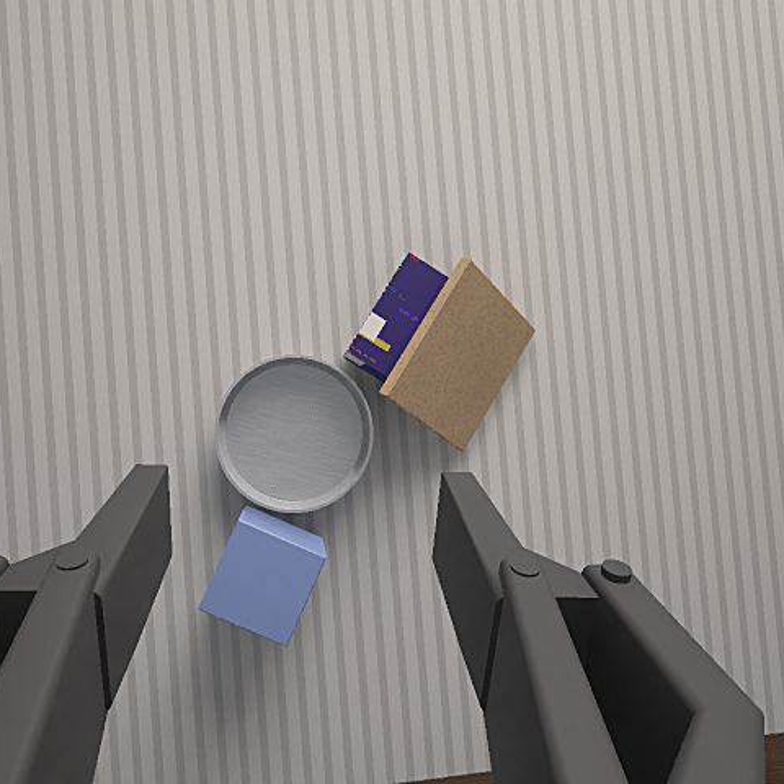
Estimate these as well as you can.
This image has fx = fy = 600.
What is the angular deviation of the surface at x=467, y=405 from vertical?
57 degrees.
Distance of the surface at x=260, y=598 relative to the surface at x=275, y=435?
11.2 cm.
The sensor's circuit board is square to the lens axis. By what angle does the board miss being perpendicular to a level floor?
81 degrees.
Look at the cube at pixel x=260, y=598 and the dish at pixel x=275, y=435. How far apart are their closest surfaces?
0.7 cm.
